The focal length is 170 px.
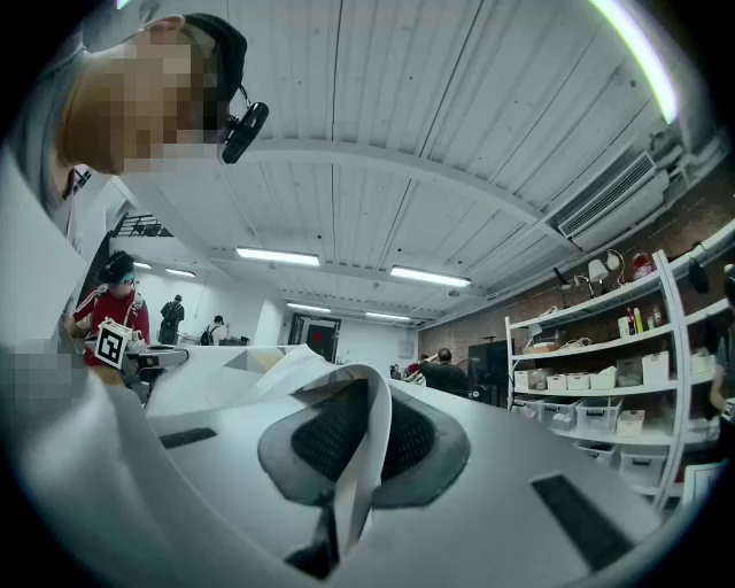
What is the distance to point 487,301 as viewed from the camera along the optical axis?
3.182 metres

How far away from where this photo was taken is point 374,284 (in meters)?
3.565

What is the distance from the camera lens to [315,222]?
2.050 metres

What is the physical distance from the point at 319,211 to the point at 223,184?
119.1 cm

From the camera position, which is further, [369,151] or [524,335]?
[524,335]

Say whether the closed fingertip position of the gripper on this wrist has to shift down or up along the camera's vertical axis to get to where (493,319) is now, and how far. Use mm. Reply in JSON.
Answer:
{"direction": "down", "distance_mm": 459}

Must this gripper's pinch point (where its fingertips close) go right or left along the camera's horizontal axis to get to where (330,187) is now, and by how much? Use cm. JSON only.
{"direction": "left", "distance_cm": 38.9}

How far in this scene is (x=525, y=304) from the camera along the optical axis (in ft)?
7.684

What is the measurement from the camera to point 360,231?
2.155 m

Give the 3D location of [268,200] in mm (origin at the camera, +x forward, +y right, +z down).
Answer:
(1709, -1177, -1093)

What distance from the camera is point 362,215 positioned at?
1.901m

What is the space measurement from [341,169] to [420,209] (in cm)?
91.0

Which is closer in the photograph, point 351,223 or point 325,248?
point 351,223

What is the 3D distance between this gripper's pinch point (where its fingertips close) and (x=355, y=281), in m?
3.470

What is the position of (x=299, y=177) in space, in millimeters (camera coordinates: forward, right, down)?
(1454, -691, -1152)

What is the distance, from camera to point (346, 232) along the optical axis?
220.5 centimetres

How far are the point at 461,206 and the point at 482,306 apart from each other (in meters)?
2.490

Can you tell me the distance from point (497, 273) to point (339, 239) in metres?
2.713

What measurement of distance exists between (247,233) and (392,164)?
2330mm

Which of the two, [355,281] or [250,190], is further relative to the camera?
[355,281]

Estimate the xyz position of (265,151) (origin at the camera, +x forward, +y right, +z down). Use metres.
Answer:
(0.999, -0.803, -1.113)

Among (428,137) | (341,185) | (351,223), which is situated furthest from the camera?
(351,223)

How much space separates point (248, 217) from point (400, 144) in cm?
205.6

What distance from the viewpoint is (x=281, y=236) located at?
7.626 feet

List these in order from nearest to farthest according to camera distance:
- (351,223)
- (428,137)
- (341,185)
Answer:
1. (428,137)
2. (341,185)
3. (351,223)

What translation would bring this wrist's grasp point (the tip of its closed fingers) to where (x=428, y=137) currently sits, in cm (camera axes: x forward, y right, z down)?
(91.0, 46.2, -125.2)

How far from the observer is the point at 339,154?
1.062 m
